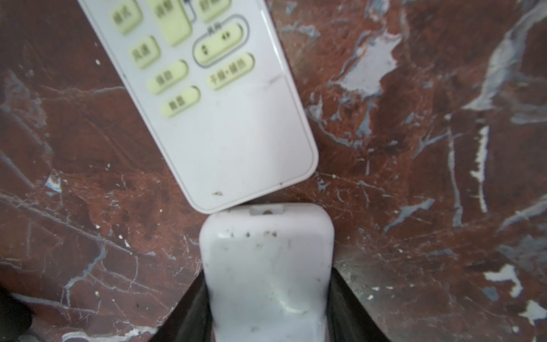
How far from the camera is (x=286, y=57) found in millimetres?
71

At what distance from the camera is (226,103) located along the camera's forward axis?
7.4 centimetres

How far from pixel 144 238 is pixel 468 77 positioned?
0.162 m

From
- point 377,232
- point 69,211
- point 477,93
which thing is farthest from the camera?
point 69,211

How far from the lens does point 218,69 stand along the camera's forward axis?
71 mm

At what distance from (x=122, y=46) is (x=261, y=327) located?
122 mm

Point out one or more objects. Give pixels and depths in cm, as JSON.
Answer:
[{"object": "remote", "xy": [266, 266], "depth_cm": 7.5}]

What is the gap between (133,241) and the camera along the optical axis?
11.4 centimetres

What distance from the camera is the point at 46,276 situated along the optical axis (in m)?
0.140

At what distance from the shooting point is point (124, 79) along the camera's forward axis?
0.262 ft

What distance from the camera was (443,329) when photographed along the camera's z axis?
95mm

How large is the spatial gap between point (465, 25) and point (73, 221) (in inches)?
8.06

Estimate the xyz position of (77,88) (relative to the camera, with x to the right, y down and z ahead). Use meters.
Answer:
(-0.092, -0.036, 0.090)

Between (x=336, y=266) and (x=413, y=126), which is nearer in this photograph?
(x=413, y=126)

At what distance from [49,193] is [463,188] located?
0.211 meters

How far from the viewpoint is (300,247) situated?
0.073m

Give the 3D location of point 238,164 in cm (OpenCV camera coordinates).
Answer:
(-1.4, -0.3, 8.1)

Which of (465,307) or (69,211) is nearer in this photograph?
(465,307)
